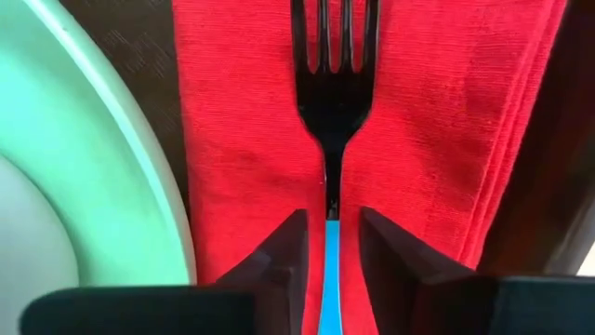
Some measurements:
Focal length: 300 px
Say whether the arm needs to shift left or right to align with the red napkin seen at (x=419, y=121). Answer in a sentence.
The side of the gripper that the red napkin seen at (x=419, y=121) is on is the right.
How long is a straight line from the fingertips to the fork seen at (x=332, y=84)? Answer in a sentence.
Measured at the fingertips, my distance to the fork seen at (x=332, y=84) is 0.047 meters.
